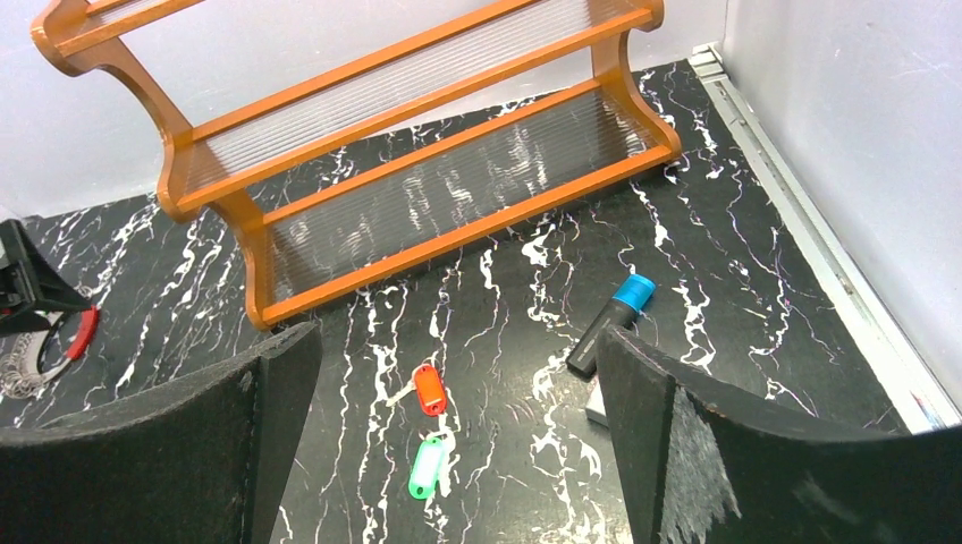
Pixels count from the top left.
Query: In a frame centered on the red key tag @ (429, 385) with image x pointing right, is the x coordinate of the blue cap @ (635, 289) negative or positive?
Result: positive
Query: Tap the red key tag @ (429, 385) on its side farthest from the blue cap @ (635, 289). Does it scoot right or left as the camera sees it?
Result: right
